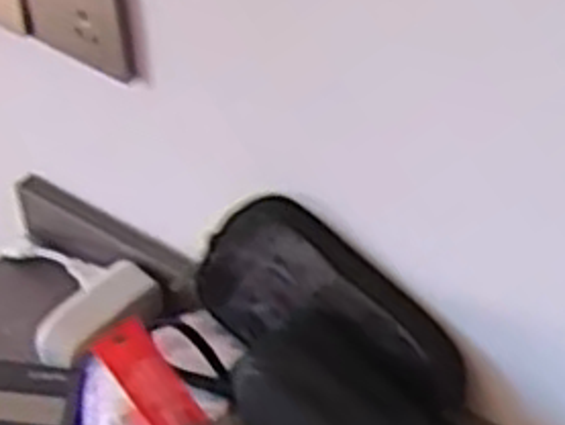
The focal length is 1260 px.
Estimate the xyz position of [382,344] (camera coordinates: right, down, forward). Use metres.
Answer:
(0.060, 0.079, 0.748)

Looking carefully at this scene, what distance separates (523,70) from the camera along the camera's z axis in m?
0.665

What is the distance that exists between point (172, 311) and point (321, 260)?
0.116 meters

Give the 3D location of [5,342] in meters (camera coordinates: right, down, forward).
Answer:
(-0.202, 0.094, 0.916)

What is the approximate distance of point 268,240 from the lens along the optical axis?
30.48 inches

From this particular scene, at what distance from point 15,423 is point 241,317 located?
0.541ft

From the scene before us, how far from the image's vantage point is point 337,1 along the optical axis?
640mm

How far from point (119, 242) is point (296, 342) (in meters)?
0.215

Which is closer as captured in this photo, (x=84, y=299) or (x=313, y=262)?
(x=313, y=262)

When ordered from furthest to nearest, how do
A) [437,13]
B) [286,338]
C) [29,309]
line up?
1. [29,309]
2. [286,338]
3. [437,13]

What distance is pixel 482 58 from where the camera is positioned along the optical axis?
0.656 metres

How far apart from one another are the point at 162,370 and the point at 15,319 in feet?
0.600

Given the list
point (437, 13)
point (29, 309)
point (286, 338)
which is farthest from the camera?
point (29, 309)

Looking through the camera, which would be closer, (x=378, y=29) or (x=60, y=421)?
(x=378, y=29)

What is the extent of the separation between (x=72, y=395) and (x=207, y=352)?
0.095m

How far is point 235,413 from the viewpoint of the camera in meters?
0.758

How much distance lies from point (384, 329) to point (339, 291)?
4.2cm

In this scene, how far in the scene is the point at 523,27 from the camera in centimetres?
65.1

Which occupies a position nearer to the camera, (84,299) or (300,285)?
(300,285)

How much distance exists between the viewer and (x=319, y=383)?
746 millimetres

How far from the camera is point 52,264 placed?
929 millimetres

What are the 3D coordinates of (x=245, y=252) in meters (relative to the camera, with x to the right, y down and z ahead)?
(-0.023, 0.025, 0.787)

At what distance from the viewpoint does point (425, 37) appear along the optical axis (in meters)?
0.649
